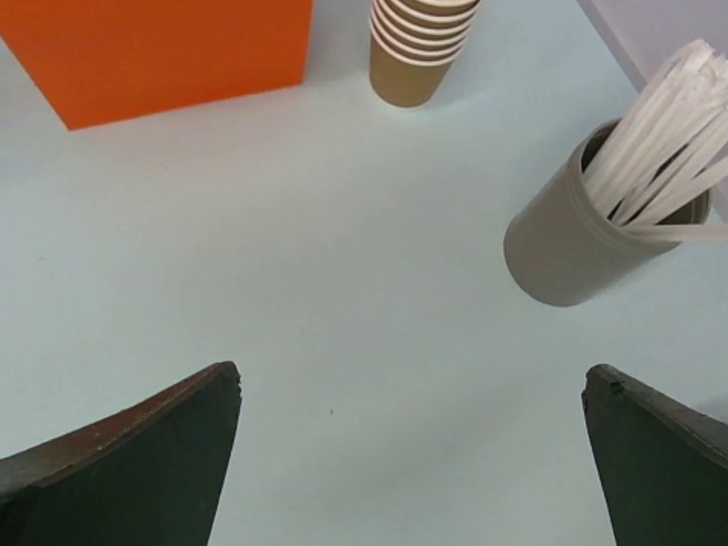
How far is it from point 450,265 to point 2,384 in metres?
0.372

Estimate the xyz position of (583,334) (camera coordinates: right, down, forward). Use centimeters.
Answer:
(20.4, 5.7, 53.9)

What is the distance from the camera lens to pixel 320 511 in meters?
0.463

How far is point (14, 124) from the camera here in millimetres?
538

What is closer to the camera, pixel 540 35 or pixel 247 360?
pixel 247 360

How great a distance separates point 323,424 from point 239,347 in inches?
3.66

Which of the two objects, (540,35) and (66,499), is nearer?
(66,499)

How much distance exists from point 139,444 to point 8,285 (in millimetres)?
465

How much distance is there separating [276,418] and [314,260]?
0.455 ft

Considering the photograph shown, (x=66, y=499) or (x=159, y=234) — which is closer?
(x=66, y=499)

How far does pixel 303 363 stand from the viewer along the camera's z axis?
19.67 inches

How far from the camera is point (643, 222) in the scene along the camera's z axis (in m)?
0.461

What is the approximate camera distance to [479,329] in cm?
52.8

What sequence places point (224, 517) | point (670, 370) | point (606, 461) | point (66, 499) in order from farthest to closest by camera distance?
point (670, 370) > point (224, 517) > point (606, 461) > point (66, 499)

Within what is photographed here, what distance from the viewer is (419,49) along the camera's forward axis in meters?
0.496

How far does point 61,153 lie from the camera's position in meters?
0.535

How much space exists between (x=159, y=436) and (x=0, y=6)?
0.395 m

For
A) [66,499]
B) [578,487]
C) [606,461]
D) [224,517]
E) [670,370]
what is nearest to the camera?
[66,499]

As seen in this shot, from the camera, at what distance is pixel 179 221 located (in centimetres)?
52.8

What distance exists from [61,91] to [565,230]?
40.4 cm

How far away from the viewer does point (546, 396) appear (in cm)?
51.5

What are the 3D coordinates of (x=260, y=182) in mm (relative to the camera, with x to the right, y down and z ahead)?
(-91, -80, 549)

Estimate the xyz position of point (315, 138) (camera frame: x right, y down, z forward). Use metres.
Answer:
(-0.044, -0.125, 0.571)
